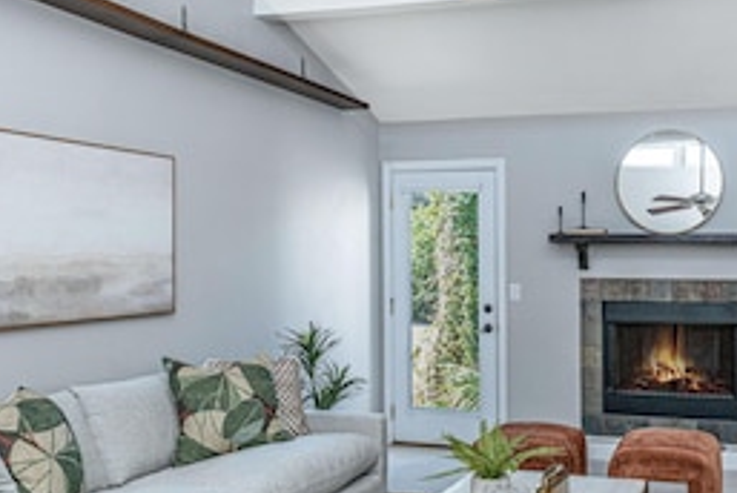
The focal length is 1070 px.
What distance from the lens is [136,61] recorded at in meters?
4.89

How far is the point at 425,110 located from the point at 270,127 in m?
1.68

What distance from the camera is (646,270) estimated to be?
23.4ft

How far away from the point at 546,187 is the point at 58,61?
12.8 ft

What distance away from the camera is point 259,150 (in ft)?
19.7

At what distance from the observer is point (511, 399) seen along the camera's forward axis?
7.43 metres

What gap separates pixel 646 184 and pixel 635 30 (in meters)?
1.24

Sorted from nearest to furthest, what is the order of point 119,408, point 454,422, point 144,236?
point 119,408
point 144,236
point 454,422

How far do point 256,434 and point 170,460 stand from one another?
17.1 inches

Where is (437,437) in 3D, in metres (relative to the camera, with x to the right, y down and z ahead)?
(0.49, 1.38, 7.64)

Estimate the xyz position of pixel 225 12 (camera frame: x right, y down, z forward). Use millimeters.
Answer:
(-753, -1207, 5668)

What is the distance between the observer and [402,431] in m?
7.70

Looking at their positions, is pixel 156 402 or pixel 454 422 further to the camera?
pixel 454 422

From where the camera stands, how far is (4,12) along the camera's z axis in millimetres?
4069

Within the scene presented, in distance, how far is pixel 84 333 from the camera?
4469 millimetres

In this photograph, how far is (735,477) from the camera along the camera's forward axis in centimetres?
661

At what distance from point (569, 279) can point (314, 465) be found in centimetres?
341

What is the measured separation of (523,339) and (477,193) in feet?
3.53

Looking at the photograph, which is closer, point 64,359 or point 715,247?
point 64,359

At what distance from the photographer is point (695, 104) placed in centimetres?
695

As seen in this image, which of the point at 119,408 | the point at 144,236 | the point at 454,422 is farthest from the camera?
the point at 454,422

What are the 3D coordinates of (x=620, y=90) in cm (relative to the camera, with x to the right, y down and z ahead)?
(159, -97, 691)

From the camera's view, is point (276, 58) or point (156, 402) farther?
point (276, 58)
